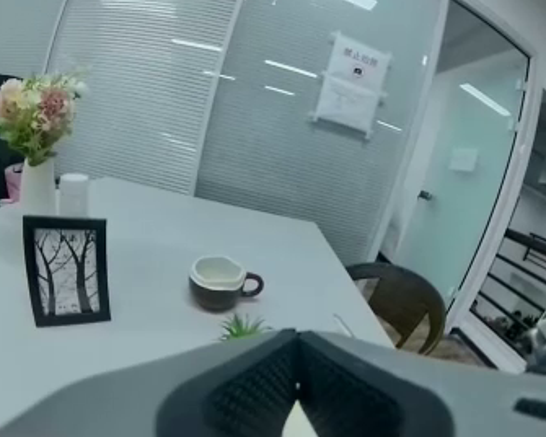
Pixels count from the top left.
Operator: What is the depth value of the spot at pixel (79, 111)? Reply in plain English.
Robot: 1.116m from the camera.
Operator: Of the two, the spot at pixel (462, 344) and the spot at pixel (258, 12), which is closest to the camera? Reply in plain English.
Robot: The spot at pixel (258, 12) sits closer.
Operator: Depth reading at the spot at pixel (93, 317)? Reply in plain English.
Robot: 0.312m from the camera.
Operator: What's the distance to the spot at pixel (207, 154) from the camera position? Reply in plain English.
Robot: 1.229m.
